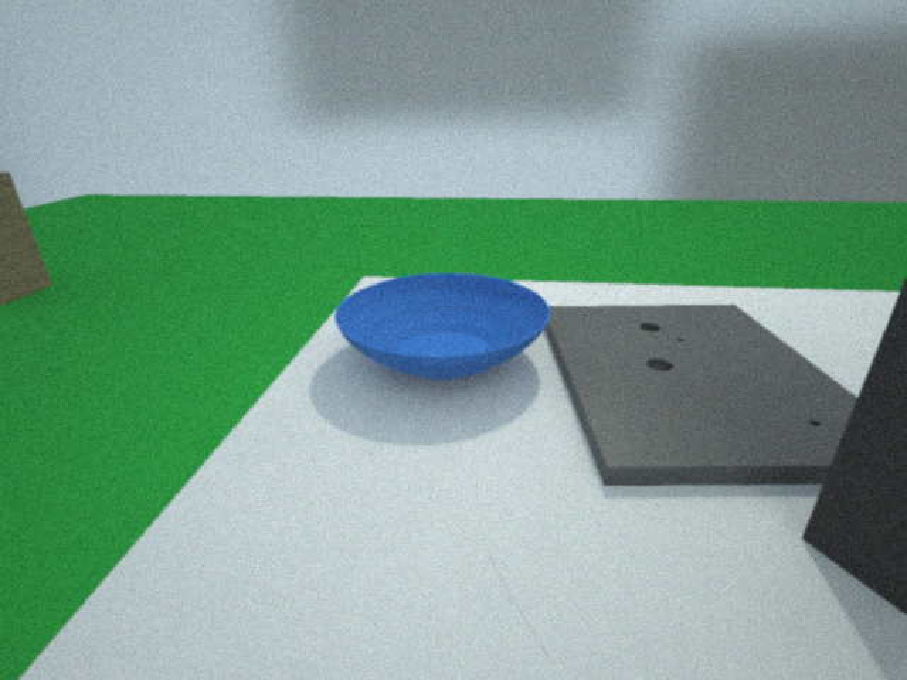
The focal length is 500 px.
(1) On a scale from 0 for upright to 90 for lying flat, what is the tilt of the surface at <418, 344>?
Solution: about 89°
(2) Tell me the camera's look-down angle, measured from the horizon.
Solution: about 26°
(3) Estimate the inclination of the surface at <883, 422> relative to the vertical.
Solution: about 0°
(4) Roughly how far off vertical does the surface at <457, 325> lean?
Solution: about 57°
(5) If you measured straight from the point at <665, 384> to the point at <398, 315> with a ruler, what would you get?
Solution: about 19.0cm
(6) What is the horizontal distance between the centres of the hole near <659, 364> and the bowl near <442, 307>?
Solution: about 13.9cm
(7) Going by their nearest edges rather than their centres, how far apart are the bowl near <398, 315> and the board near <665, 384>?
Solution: about 2.1cm
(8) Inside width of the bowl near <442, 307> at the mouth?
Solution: about 13.8cm
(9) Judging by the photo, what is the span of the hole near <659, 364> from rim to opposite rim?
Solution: about 1.6cm
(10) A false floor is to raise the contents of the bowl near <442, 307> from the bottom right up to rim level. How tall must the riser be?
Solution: about 3.5cm
